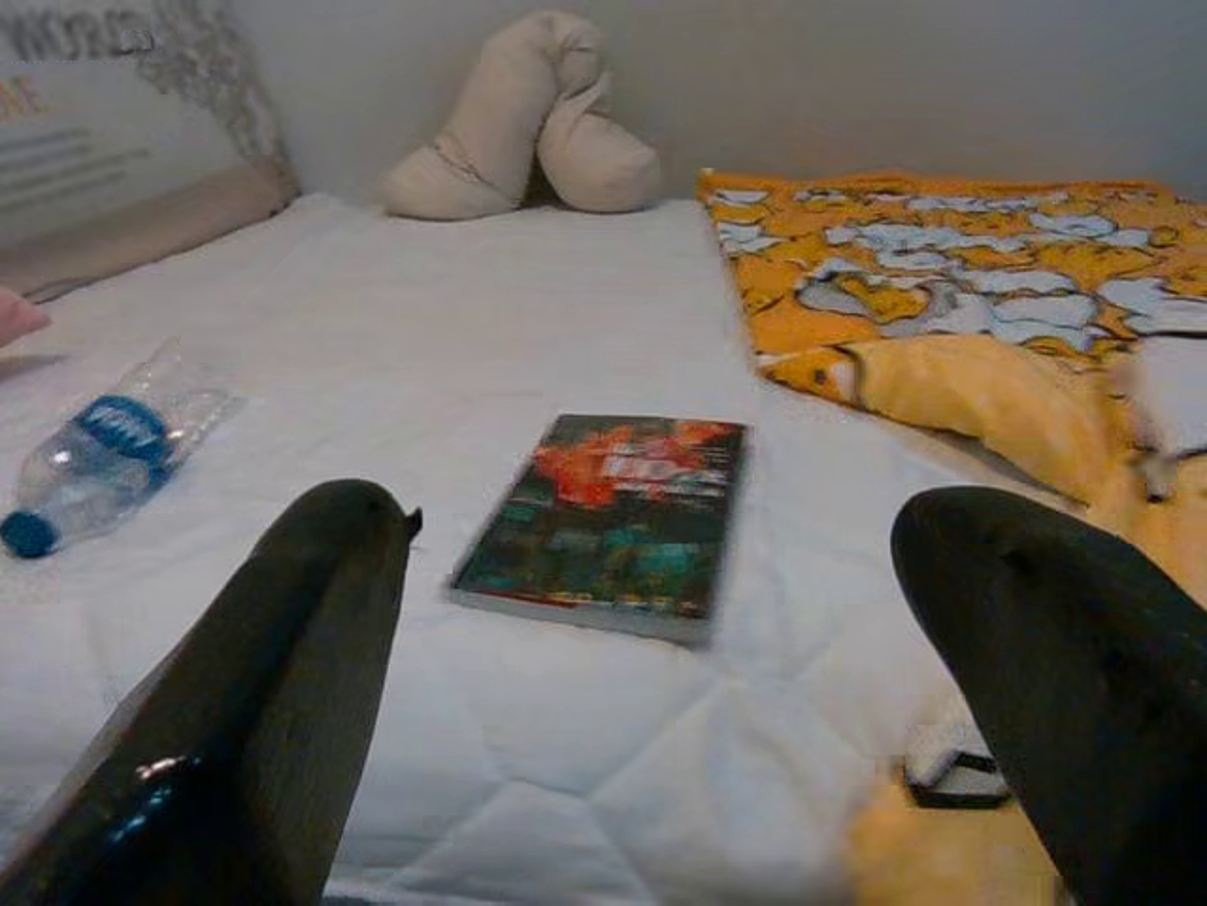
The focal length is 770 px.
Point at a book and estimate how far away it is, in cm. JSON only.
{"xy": [608, 521], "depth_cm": 44.6}
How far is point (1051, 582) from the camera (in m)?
0.07
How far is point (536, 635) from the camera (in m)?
0.38
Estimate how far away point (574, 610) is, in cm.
38.5
